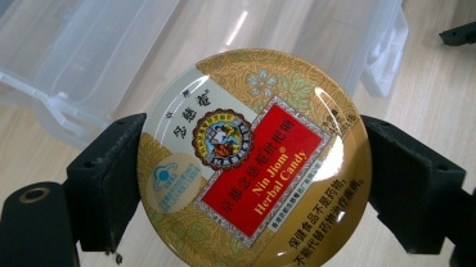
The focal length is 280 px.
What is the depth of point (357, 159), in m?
0.080
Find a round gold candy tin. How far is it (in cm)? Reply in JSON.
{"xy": [255, 168], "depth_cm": 8.0}
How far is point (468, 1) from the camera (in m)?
0.290
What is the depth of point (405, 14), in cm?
29.2
